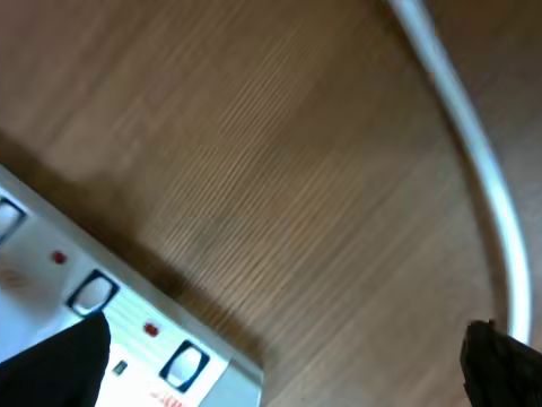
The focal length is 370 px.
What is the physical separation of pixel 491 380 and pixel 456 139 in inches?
5.08

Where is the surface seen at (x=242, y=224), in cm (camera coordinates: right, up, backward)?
(-1.4, -1.1, -18.7)

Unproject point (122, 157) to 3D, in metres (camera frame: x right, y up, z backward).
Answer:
(-0.074, 0.023, -0.187)

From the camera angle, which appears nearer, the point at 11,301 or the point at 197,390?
the point at 11,301

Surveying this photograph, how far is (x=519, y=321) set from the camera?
18.2 centimetres

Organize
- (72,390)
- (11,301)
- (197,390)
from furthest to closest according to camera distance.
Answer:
(197,390)
(11,301)
(72,390)

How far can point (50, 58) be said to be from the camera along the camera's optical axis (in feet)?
0.606

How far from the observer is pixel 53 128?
18.8 cm

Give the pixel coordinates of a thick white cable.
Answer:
(471, 147)

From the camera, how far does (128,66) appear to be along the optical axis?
0.601ft

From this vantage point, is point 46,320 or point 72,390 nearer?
point 72,390

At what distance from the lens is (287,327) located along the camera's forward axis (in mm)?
190

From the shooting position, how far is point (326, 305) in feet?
0.618

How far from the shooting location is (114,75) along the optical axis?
0.603 ft

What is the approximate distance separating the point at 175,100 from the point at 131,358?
124 mm

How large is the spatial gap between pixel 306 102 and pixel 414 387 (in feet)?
0.521

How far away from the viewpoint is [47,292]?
0.523ft

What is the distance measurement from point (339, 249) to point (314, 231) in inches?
0.62
